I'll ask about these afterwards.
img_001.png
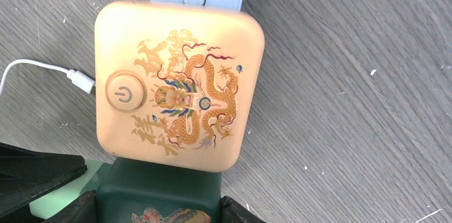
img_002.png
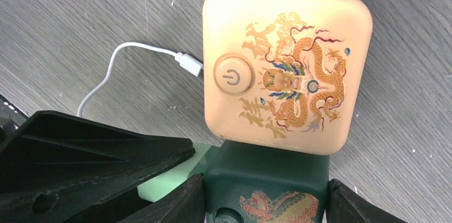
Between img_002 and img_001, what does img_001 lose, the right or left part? left
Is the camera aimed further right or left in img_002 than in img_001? left
